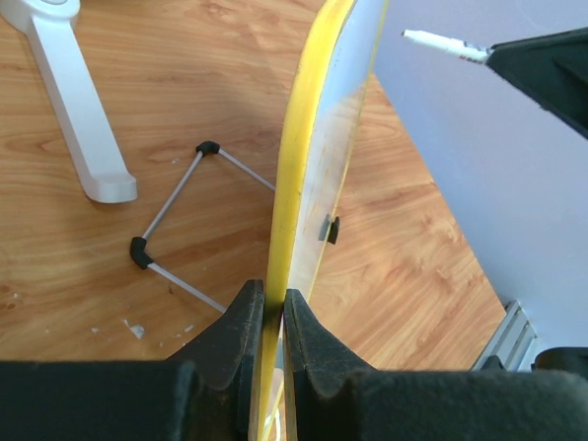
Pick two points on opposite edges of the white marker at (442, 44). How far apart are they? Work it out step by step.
True span ≈ 5.5 cm
Opposite edges: (402, 33), (488, 57)
Span in pixels = √((488 − 402)² + (57 − 33)²) = 89 px
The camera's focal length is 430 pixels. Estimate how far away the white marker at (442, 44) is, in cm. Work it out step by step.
Distance from the camera = focal length × true span / span in pixels = 430 × 5.5 / 89 = 26.6 cm
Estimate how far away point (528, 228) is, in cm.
73.2
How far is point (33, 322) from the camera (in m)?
0.254
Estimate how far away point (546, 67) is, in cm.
25.5
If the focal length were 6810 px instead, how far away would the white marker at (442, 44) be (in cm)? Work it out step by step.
Distance from the camera = focal length × true span / span in pixels = 6810 × 5.5 / 89 = 420.8 cm
